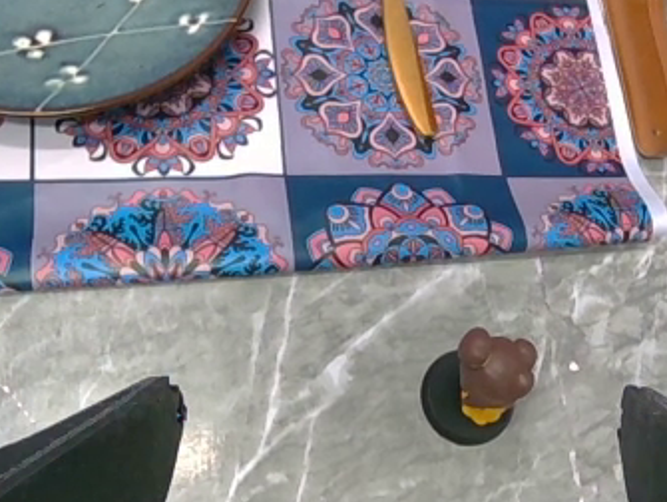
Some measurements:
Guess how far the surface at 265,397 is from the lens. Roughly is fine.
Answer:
360 millimetres
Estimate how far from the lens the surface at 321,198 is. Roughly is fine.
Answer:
393 millimetres
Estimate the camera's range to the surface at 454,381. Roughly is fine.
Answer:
371 millimetres
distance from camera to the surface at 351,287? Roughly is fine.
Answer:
384 millimetres
